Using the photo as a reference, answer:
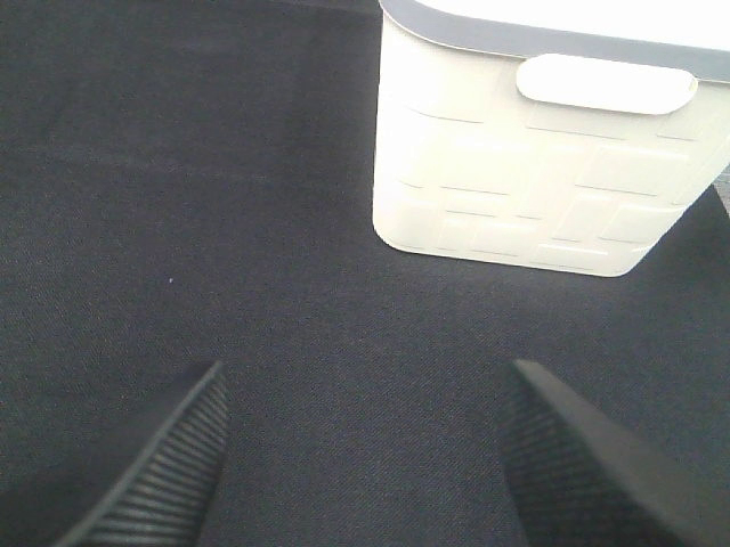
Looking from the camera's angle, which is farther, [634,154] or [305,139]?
[305,139]

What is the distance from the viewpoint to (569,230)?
398 mm

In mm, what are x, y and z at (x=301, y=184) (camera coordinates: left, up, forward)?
(55, 60, 490)

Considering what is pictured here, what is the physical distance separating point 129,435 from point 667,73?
288mm

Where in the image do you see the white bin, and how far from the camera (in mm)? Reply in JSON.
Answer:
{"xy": [536, 171], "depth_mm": 350}

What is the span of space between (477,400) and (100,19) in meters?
0.55

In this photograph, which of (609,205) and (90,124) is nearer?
(609,205)

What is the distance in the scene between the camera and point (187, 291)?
0.41m

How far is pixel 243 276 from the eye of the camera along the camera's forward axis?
42.5 centimetres

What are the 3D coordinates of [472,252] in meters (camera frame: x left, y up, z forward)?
(-0.082, 0.001, 0.433)

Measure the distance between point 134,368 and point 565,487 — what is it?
33.5cm

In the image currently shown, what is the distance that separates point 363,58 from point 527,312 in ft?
1.11

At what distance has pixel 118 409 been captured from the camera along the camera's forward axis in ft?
1.16

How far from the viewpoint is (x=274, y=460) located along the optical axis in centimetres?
34.3

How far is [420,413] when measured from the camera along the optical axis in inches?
14.58

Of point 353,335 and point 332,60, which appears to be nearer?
point 353,335

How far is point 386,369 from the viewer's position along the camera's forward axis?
1.270 ft

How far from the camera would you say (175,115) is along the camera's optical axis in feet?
1.74
